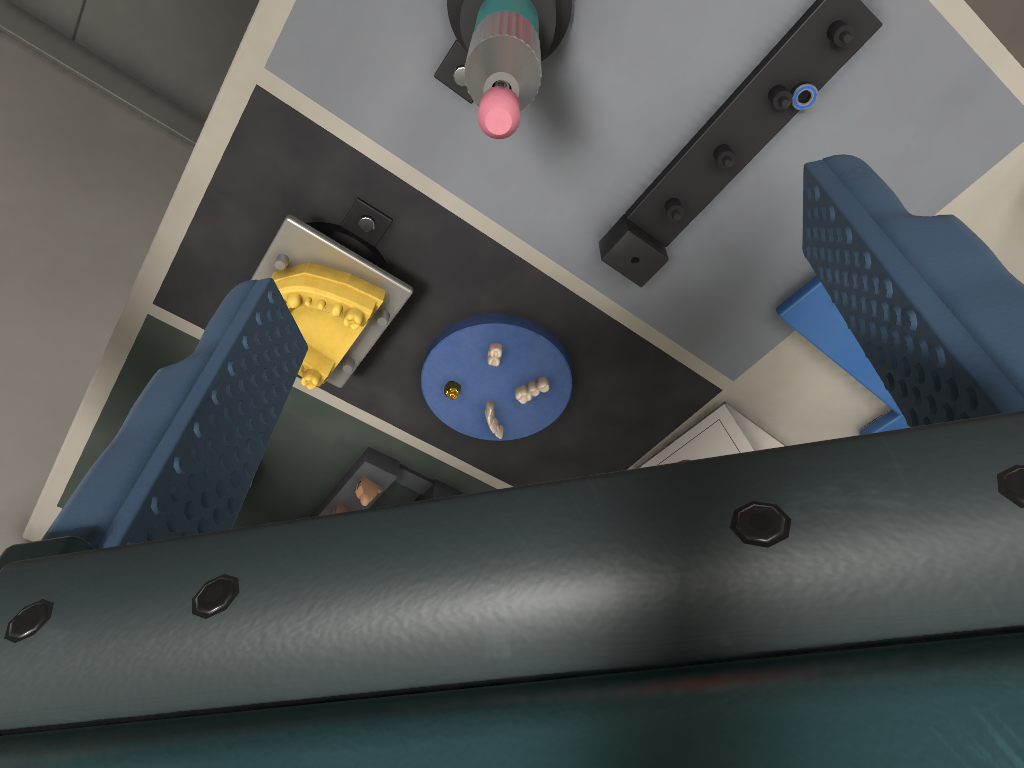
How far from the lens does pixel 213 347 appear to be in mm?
134

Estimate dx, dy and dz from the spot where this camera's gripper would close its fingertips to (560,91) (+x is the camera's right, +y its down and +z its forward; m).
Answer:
(0.021, -0.128, 0.219)

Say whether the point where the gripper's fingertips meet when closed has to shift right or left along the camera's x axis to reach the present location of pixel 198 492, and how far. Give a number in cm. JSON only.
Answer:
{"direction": "left", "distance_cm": 5.6}

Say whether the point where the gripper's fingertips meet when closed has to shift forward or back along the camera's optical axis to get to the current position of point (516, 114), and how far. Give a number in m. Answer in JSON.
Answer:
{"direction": "forward", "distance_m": 0.063}

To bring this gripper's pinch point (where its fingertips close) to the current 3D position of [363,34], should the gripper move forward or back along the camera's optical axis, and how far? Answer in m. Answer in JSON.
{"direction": "forward", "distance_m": 0.203}

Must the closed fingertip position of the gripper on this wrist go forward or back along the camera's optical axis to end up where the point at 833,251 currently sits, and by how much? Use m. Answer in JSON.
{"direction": "back", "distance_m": 0.027}

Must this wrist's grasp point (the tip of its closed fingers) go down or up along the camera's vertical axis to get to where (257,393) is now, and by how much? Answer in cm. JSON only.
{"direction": "down", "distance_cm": 2.8}

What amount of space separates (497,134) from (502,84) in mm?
33

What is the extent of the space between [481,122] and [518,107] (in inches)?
0.48

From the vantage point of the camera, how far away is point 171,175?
1.068 m

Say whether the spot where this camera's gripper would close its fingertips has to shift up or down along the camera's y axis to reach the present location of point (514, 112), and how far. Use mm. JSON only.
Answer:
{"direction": "up", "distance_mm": 56}

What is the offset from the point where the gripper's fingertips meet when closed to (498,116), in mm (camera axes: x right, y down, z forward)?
(-8, -55, 61)

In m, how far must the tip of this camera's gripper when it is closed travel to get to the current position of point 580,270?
0.293

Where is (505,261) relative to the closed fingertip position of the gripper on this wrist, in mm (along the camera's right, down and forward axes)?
(-8, -50, 284)

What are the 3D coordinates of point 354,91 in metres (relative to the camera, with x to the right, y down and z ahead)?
(-0.083, -0.154, 0.372)

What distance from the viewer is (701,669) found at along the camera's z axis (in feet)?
0.169

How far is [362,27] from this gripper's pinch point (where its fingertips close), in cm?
26.5

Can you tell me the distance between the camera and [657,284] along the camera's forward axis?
1.453ft

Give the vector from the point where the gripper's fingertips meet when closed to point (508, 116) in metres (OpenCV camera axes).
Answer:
(-0.005, -0.055, 0.061)

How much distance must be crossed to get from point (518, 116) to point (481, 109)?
1.1cm
